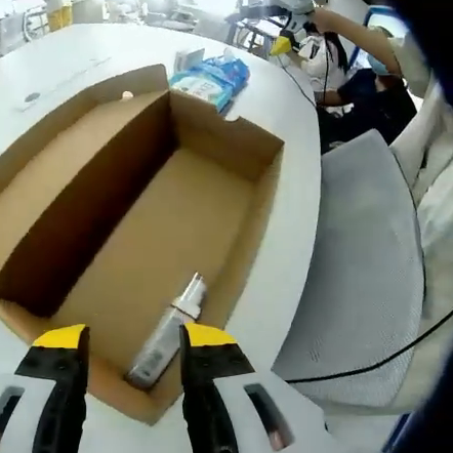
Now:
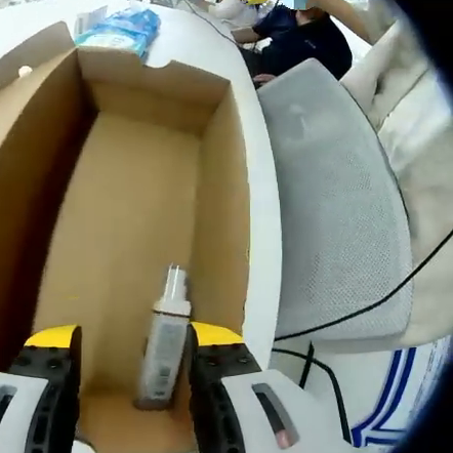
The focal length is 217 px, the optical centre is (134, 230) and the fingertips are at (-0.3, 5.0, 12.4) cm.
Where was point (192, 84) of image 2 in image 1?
[253, 139]
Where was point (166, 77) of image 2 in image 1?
[234, 130]
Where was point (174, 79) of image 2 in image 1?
[241, 133]
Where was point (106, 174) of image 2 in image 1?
[169, 200]
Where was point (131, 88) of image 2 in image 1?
[208, 132]
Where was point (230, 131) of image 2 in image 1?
[271, 182]
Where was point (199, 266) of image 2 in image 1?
[218, 284]
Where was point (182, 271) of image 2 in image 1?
[204, 284]
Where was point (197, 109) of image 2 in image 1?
[256, 160]
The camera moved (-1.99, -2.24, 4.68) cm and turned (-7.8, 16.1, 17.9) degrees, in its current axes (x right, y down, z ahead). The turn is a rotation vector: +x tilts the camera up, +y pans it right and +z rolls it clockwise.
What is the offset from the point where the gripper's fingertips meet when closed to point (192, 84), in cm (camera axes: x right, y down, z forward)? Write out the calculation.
In image 1: (253, 139)
Lens distortion: too large to triangulate
Depth by eye ≈ 16.9 cm
Right of the camera ≈ 5.5 cm
Down from the camera ≈ -14.1 cm
Offset = (right, down, depth) − fingertips = (5.5, -14.1, 16.9) − (-0.3, 5.0, 12.4) = (5.8, -19.1, 4.5) cm
Between the fingers? no
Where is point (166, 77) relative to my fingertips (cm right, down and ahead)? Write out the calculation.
In image 1: (234, 130)
Lens distortion: too large to triangulate
Depth by eye ≈ 16.8 cm
Right of the camera ≈ 3.0 cm
Down from the camera ≈ -14.7 cm
Offset = (right, down, depth) − fingertips = (3.0, -14.7, 16.8) − (-0.3, 5.0, 12.4) = (3.3, -19.7, 4.4) cm
Between the fingers? no
